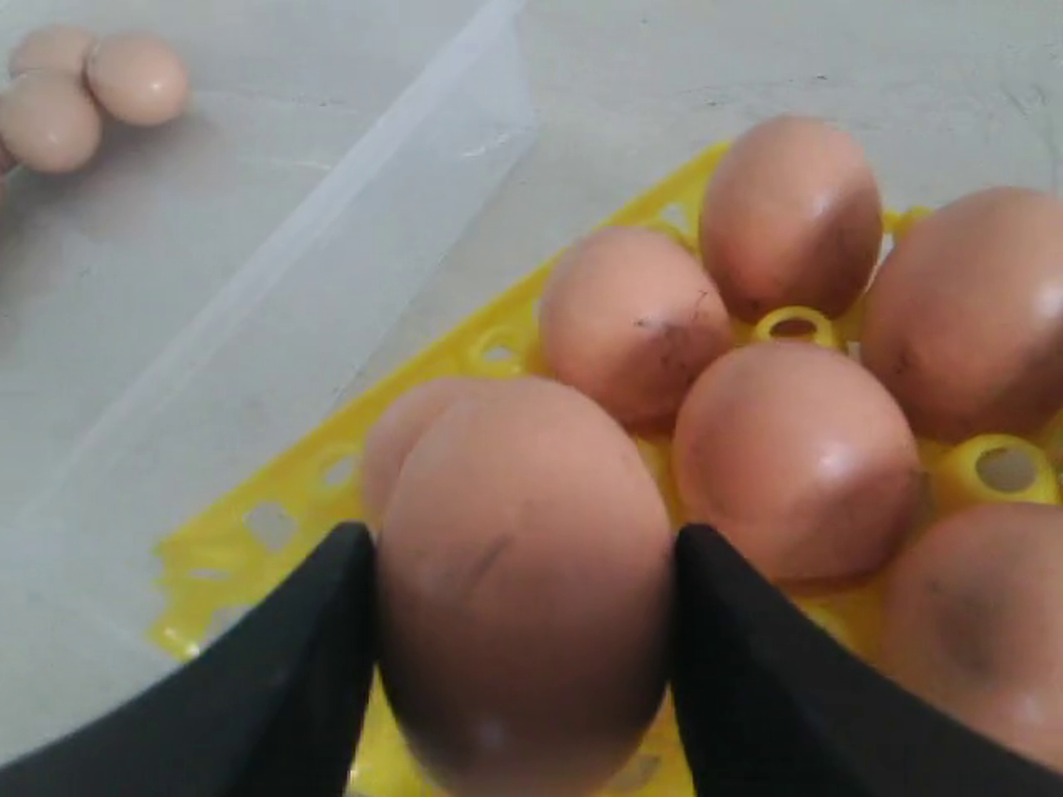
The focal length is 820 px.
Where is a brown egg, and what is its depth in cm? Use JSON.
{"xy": [522, 583], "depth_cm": 9.2}
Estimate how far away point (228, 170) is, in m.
0.37
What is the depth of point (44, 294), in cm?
34.8
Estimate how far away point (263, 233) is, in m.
0.34
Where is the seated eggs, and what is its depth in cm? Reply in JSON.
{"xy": [794, 216], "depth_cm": 17.7}
